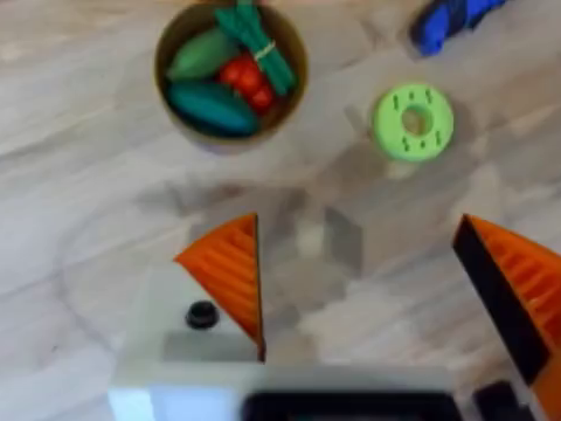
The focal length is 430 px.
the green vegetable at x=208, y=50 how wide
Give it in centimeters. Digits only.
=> 3.6
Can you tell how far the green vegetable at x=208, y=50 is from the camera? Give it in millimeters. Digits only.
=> 393
